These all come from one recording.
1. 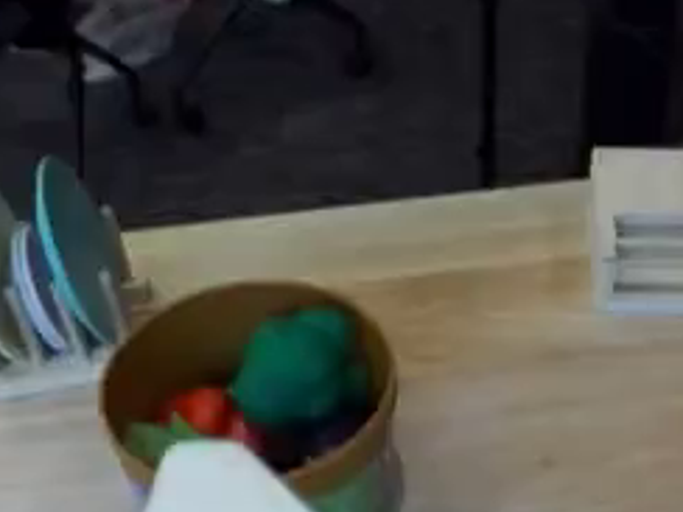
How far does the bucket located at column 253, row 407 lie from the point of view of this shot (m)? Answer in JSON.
{"result_m": 0.50}
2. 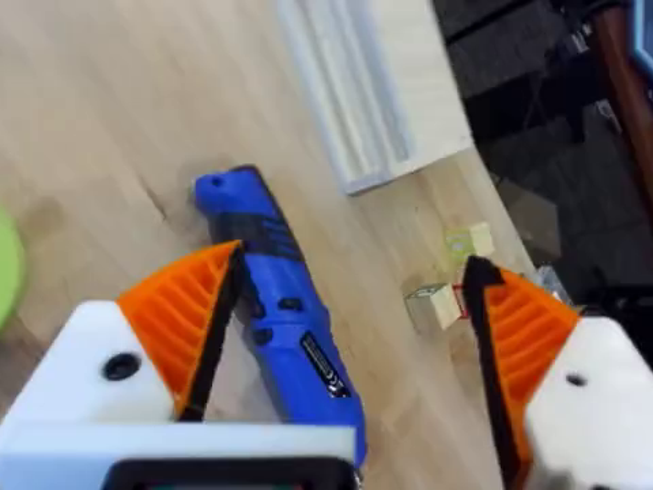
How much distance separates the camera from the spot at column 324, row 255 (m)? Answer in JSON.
{"result_m": 0.37}
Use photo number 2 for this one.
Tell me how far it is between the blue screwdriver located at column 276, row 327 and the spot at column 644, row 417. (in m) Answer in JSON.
{"result_m": 0.21}
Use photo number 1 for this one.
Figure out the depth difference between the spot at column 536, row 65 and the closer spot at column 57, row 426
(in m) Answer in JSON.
{"result_m": 2.04}
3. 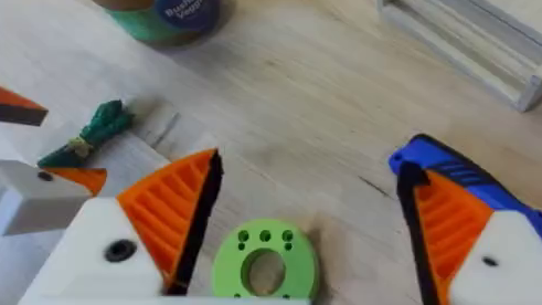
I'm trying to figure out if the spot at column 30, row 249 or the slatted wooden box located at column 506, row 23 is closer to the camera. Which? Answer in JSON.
{"result": "slatted wooden box located at column 506, row 23"}
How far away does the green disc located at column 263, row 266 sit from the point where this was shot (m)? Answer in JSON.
{"result_m": 0.35}
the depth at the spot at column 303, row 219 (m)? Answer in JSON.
{"result_m": 0.36}
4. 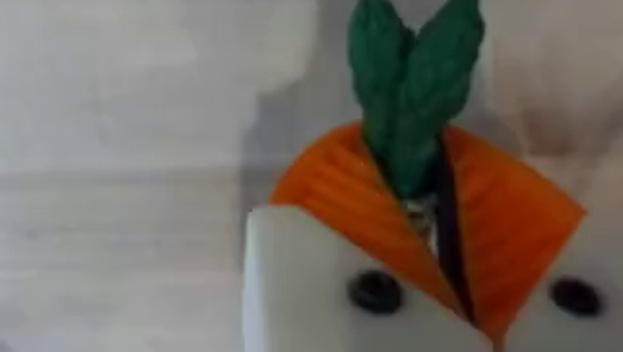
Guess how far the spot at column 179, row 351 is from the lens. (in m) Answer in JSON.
{"result_m": 0.31}
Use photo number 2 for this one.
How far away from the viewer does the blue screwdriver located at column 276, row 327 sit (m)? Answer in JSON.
{"result_m": 0.29}
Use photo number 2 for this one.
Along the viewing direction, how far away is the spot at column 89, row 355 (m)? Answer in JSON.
{"result_m": 0.16}
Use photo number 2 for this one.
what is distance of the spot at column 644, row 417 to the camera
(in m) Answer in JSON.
{"result_m": 0.10}
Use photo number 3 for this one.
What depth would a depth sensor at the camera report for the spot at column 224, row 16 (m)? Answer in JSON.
{"result_m": 0.48}
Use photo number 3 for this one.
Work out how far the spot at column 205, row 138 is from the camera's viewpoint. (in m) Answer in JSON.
{"result_m": 0.42}
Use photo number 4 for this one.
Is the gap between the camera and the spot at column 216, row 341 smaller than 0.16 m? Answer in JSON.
{"result": false}
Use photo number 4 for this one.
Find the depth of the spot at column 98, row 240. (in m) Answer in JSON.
{"result_m": 0.30}
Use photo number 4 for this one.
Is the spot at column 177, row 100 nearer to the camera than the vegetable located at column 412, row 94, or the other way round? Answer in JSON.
{"result": "vegetable located at column 412, row 94"}
